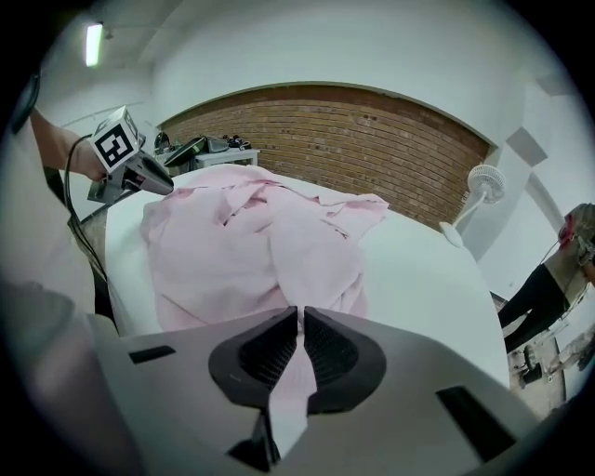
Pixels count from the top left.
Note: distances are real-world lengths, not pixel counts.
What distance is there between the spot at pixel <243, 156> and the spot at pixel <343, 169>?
~95.7 cm

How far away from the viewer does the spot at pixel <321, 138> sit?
~113.2 cm

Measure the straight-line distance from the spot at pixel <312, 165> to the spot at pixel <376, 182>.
~64.3 cm

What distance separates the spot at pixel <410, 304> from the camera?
~16.2 cm

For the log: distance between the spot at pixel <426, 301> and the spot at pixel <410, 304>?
~3.7 cm

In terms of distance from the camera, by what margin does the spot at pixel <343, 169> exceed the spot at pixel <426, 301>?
~104.8 cm

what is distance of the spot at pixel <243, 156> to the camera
~115.9 cm

